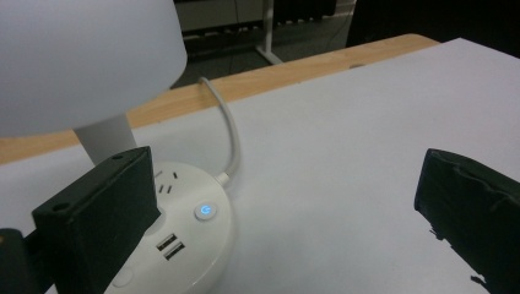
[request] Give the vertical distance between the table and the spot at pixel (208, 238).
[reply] It's 30 mm up.
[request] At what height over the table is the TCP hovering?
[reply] The tips are 112 mm up.
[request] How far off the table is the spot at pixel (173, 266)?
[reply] Its height is 31 mm.
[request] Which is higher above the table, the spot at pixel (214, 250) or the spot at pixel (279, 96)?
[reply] It's the spot at pixel (214, 250).
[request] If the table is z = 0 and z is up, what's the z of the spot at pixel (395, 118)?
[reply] Its height is 0 mm.
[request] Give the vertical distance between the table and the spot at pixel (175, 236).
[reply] Its height is 31 mm.
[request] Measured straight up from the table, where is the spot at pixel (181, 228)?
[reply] It's 31 mm up.
